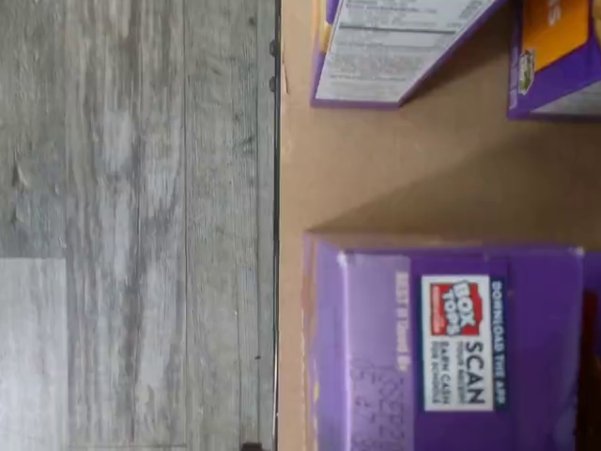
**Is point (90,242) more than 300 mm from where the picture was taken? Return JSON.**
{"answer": true}

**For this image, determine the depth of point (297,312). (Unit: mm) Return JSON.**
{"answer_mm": 305}

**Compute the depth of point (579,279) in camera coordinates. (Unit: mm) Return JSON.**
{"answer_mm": 107}

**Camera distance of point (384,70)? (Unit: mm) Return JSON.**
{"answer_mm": 226}

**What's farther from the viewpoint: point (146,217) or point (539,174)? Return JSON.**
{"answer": "point (146,217)"}

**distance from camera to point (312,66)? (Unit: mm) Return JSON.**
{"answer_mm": 285}

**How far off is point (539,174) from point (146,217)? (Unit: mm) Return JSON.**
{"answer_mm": 239}

